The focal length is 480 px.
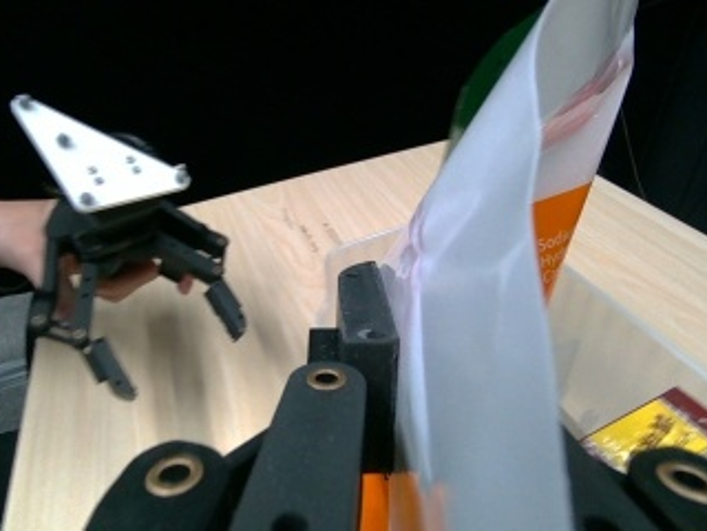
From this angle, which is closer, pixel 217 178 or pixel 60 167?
pixel 60 167

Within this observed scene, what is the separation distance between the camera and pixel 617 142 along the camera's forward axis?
4.437 feet

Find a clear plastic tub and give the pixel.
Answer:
(637, 366)

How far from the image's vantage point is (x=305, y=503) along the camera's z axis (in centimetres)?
5.0

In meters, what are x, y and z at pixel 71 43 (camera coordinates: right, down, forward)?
(-0.475, -0.375, 0.782)

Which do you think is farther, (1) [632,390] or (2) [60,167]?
(1) [632,390]

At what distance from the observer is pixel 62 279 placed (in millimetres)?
276

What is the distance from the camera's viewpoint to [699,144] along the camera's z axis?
118.6 cm

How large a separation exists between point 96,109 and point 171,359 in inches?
26.60

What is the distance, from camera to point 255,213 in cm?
53.7

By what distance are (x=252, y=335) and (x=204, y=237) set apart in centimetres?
10.5

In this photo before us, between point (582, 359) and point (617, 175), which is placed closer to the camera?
point (582, 359)

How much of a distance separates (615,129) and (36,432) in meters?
1.470

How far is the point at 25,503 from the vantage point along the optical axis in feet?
0.947

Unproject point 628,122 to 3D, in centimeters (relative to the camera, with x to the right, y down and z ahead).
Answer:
(73.5, -38.2, 131.5)

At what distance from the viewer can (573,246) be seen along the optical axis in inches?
18.08

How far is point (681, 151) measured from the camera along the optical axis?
4.023 feet

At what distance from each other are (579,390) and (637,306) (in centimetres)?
12.7
